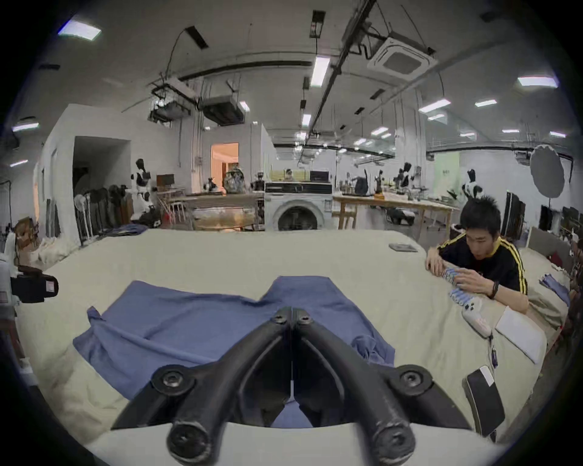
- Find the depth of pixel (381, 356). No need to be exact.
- The depth is 0.2 m.
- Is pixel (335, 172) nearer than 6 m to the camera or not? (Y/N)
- N
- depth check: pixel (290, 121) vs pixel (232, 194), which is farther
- Pixel (290, 121), by depth.
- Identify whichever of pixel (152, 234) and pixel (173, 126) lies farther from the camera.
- The more distant is pixel (173, 126).
